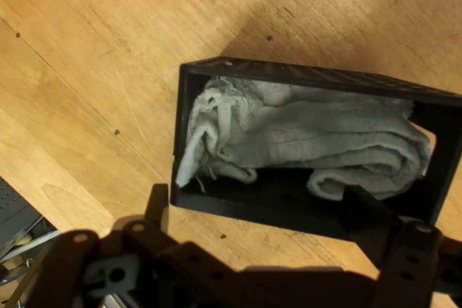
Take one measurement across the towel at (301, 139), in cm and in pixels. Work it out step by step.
Physical size: about 13.2 cm
Endpoints: (187, 130), (431, 151)
Size in the image = sqrt((431 - 187)^2 + (151 - 130)^2) = 245 px
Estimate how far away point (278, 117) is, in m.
0.210
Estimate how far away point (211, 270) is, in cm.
8.6
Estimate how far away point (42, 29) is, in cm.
31.3
